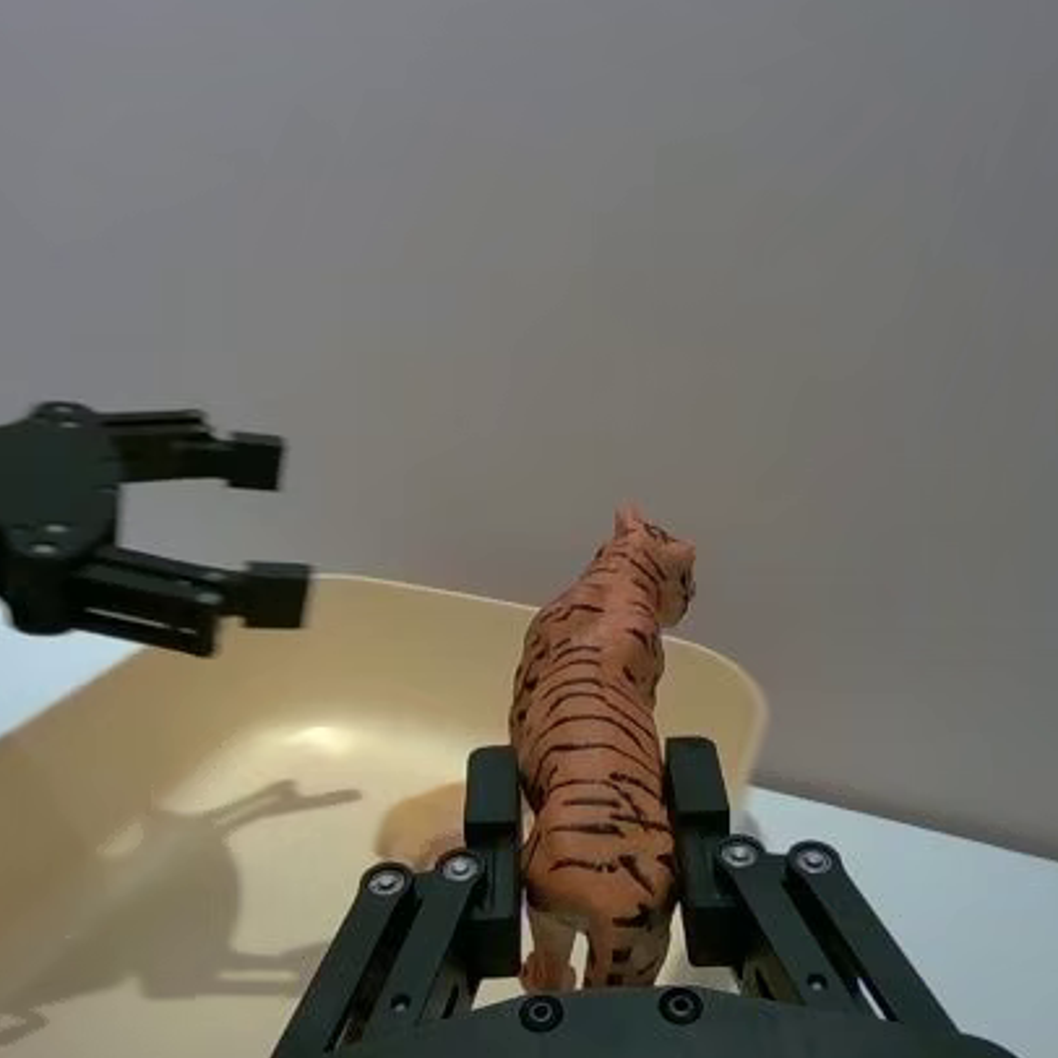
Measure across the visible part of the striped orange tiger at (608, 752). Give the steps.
Real size ≈ 2.5 cm
Edge pixels: (512, 747), (663, 756)
Apparent size = √((663 - 512)² + (756 - 747)²) = 151 px
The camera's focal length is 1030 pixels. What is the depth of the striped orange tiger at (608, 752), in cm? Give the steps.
Depth = focal length × real size / apparent size = 1030 × 2.5 / 151 = 17.1 cm
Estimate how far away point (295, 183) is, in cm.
43.8
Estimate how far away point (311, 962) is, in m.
0.374
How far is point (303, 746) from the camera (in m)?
0.483
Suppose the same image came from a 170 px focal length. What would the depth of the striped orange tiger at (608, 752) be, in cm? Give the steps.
Depth = focal length × real size / apparent size = 170 × 2.5 / 151 = 2.8 cm
